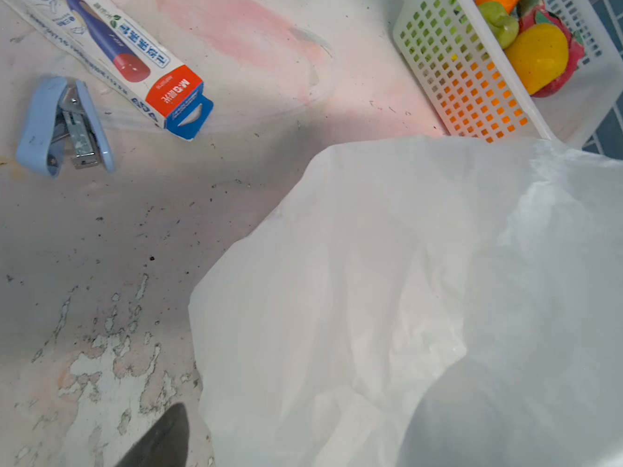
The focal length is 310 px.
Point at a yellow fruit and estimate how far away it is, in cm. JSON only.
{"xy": [538, 51], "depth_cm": 38.1}
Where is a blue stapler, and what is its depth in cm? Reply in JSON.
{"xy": [61, 117], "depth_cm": 20.6}
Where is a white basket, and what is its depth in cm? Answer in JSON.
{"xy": [482, 101], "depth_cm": 34.4}
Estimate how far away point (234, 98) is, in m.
0.29
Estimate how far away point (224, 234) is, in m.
0.25
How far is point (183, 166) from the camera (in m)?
0.25
